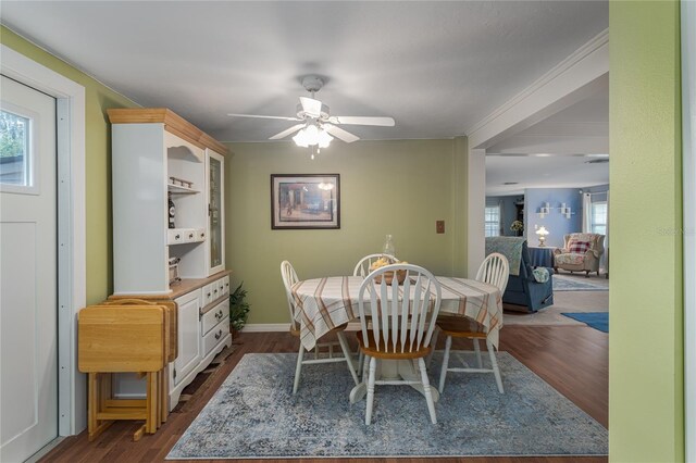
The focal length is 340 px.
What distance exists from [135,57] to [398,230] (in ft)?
9.09

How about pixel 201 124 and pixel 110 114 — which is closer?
pixel 110 114

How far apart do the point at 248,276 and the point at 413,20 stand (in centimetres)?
301

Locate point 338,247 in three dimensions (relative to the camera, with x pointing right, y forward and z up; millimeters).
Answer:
(-104, 3771, -177)

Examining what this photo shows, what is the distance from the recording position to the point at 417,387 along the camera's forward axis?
7.38 feet

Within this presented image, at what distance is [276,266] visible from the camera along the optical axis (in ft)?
12.3

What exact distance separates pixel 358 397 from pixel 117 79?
2638 millimetres

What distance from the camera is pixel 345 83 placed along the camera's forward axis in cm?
228

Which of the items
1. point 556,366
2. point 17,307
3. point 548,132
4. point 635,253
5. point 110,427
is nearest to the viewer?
point 635,253

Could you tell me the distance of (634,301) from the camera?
84 cm

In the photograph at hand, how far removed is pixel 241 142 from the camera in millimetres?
3748

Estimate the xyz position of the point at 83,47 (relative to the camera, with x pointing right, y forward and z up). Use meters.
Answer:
(-1.43, 1.81, 0.99)

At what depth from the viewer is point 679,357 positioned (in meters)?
0.73

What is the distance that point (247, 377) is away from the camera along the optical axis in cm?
260

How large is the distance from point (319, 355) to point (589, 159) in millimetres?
5147

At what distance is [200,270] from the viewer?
9.54 ft

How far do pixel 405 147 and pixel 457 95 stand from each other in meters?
1.25

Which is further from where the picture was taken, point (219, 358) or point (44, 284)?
point (219, 358)

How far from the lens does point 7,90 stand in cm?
164

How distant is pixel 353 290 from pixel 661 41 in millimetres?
1881

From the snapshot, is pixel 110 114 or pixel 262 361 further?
pixel 262 361

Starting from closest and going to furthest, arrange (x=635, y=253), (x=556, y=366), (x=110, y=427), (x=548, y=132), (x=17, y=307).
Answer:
(x=635, y=253) → (x=17, y=307) → (x=110, y=427) → (x=556, y=366) → (x=548, y=132)

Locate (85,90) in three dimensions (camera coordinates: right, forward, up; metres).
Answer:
(-1.63, 2.07, 0.87)
